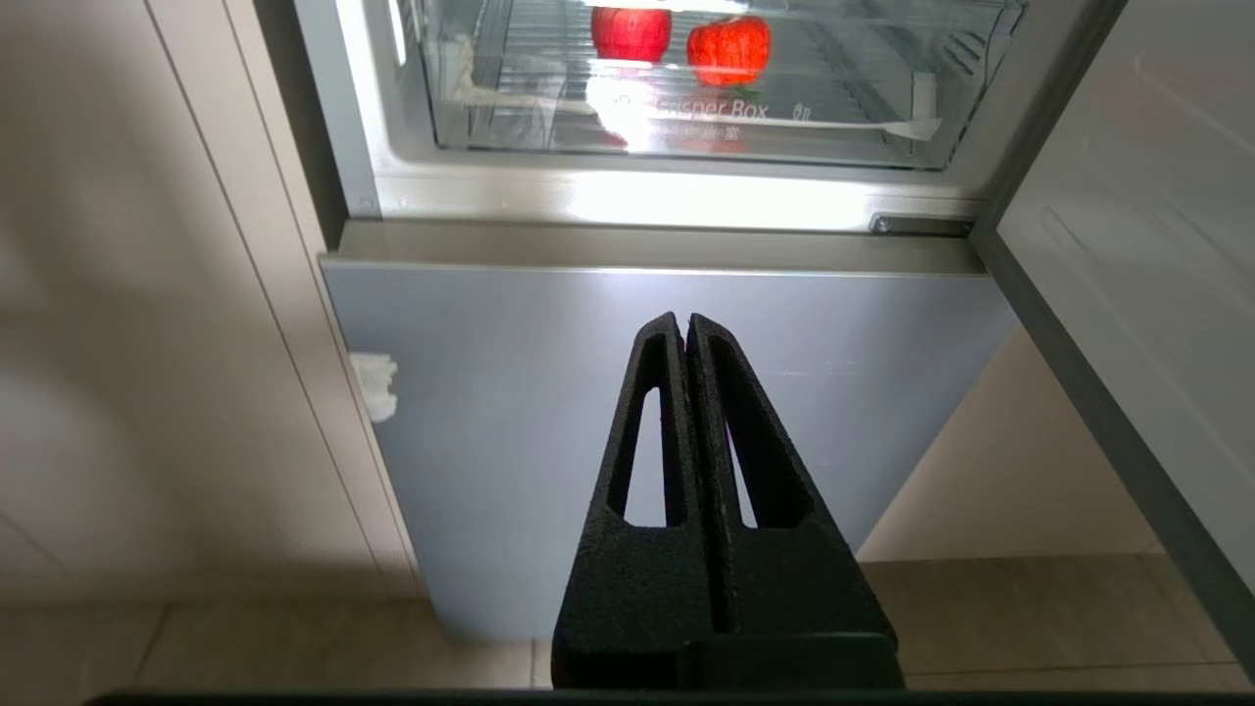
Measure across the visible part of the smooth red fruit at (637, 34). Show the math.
Physical size ≈ 7.0 cm
Opposite edges: (592, 33), (670, 36)
Size in pixels = √((670 − 592)² + (36 − 33)²) = 78 px
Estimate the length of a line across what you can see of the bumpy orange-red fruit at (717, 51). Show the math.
Physical size ≈ 7.5 cm
Opposite edges: (687, 51), (771, 51)
Size in pixels = 771 − 687 = 84 px
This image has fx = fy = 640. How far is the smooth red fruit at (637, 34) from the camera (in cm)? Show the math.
Distance from the camera = focal length × physical size / size in pixels = 640 × 7.0 / 78 = 57.4 cm
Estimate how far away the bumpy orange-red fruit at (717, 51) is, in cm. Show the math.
Distance from the camera = focal length × physical size / size in pixels = 640 × 7.5 / 84 = 57.1 cm
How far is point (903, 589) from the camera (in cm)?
115.5
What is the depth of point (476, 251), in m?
0.519
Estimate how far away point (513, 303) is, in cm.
53.4
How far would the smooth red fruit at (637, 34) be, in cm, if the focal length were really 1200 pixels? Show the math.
Distance from the camera = focal length × physical size / size in pixels = 1200 × 7.0 / 78 = 107.7 cm
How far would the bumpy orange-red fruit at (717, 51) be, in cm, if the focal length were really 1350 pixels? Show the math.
Distance from the camera = focal length × physical size / size in pixels = 1350 × 7.5 / 84 = 120.5 cm
